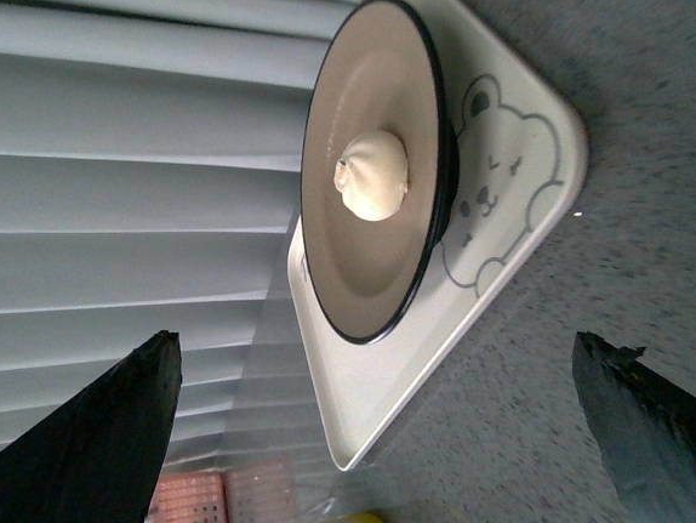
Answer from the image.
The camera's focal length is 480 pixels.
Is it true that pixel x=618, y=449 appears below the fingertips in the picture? yes
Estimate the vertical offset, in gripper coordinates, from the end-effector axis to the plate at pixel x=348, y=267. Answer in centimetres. 13.7 centimetres down
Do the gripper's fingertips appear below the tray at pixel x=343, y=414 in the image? no
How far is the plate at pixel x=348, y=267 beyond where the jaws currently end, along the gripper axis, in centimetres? 23.6 centimetres
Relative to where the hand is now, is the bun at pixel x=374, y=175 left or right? right
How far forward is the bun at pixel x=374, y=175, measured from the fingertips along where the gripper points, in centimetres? 20.7 centimetres
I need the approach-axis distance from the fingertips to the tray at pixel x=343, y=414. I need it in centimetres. 23.3 centimetres
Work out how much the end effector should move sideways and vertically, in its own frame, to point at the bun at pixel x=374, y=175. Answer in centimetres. 2.2 centimetres right, 4.9 centimetres down
